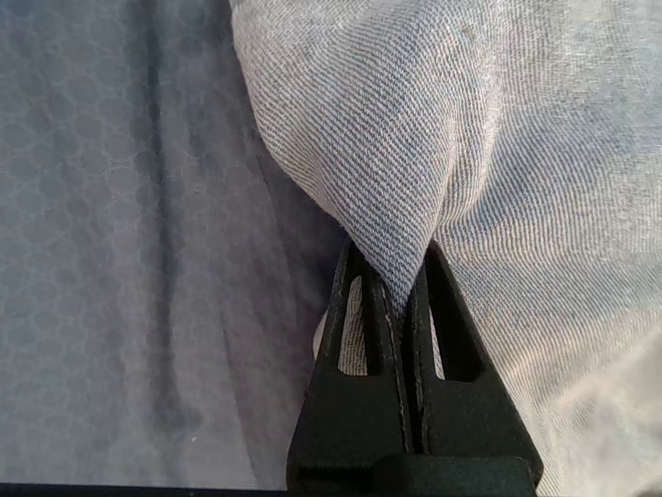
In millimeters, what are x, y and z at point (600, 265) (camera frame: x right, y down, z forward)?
(96, 6, 154)

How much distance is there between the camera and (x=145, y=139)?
0.128 meters

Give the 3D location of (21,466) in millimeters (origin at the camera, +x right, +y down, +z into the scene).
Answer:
(-96, 68, 142)

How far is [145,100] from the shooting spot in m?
0.125

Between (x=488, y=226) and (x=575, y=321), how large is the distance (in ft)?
0.176

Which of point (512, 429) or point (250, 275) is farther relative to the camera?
point (250, 275)

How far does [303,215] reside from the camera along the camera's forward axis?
153 millimetres

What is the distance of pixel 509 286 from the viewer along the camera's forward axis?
15.1 cm

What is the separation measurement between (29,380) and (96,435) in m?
0.028

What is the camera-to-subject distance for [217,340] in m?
0.155

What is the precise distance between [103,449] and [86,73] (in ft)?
0.382

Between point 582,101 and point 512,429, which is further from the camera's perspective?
point 582,101

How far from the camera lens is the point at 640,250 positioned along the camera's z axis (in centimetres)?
15.5

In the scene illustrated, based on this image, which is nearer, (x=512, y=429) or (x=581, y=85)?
(x=512, y=429)

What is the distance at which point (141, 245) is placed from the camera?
0.136 metres

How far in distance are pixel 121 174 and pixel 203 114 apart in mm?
29

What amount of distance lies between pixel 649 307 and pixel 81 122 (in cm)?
20.2

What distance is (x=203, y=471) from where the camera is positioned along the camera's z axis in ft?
0.561

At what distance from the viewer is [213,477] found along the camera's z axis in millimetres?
174

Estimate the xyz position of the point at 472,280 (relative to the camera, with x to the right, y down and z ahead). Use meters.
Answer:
(0.047, 0.011, 0.148)
